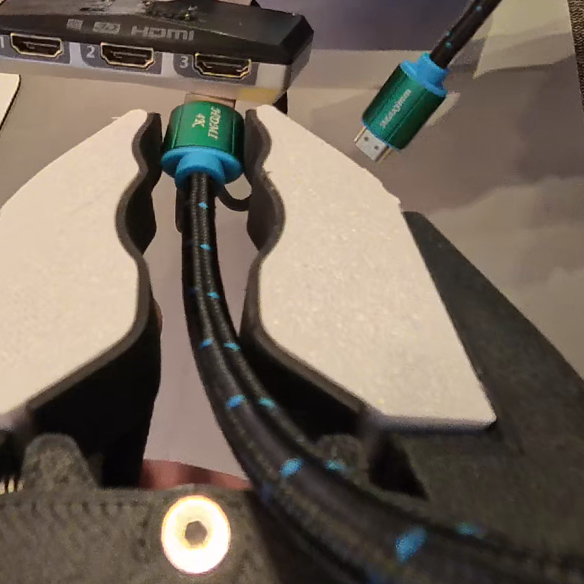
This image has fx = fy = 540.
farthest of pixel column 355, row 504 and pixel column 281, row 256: pixel column 281, row 256
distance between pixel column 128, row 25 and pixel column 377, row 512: 0.130 m
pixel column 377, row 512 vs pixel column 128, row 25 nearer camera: pixel column 377, row 512
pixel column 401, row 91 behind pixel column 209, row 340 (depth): 0.103 m
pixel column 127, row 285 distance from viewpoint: 0.078 m
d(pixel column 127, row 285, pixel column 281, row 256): 0.024 m
